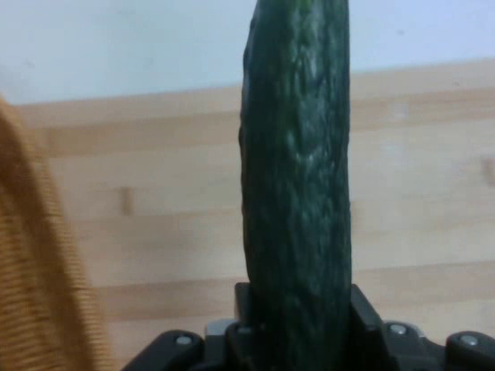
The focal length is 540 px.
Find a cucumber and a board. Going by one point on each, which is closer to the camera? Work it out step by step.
Cucumber: at (297, 198), depth ≈ 14.4 cm
Board: at (163, 225), depth ≈ 38.1 cm
Compare the depths: 14.4 < 38.1
Closer to the camera: cucumber
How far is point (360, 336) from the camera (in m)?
0.146
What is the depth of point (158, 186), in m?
0.387
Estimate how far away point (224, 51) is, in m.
0.404
